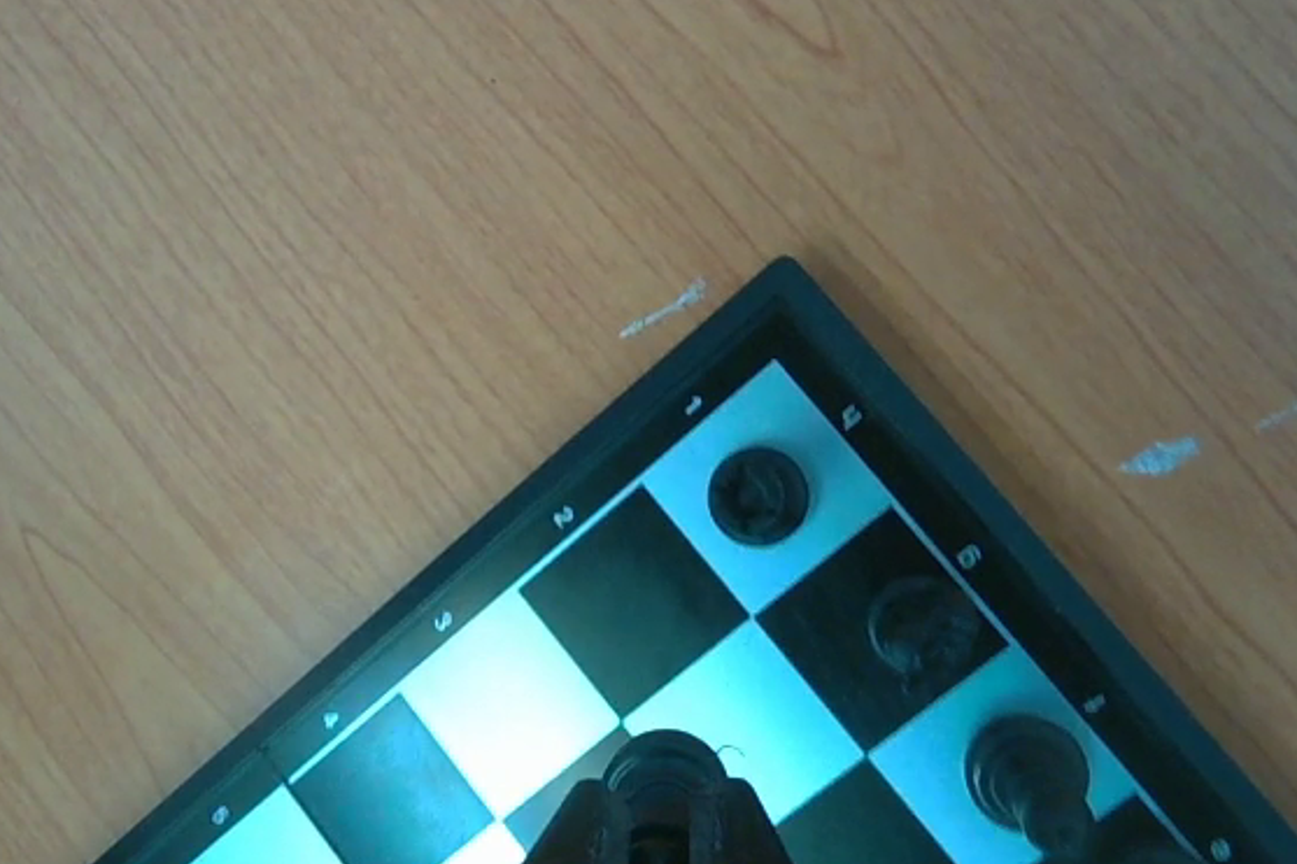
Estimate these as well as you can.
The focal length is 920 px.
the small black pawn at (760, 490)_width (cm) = 1.7
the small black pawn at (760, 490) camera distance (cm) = 15.7
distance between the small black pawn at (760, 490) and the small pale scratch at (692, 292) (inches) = 1.8
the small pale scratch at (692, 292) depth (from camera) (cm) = 18.0
